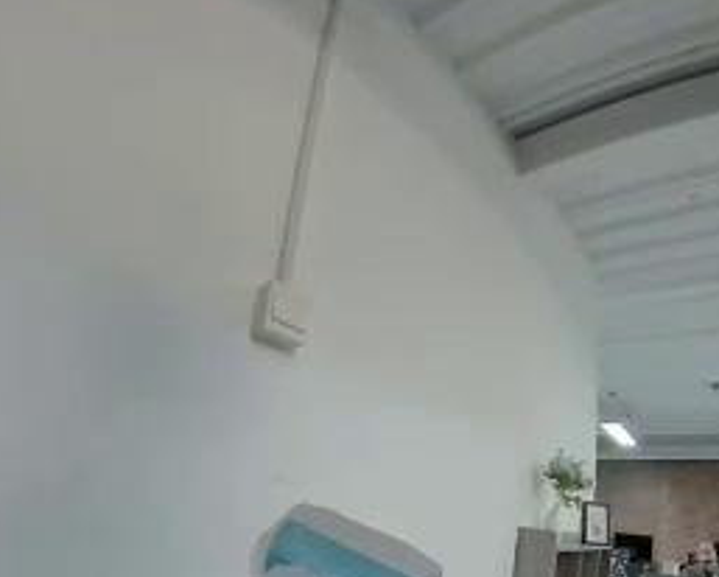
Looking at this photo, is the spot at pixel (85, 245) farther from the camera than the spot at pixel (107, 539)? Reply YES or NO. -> YES
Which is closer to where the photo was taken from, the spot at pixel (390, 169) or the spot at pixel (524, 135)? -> Between the spot at pixel (390, 169) and the spot at pixel (524, 135), the one closer to the camera is the spot at pixel (390, 169).
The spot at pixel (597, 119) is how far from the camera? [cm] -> In camera coordinates, the spot at pixel (597, 119) has a depth of 167.9 centimeters.
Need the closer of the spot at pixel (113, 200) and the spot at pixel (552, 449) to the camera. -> Of the spot at pixel (113, 200) and the spot at pixel (552, 449), the camera is closer to the spot at pixel (113, 200).
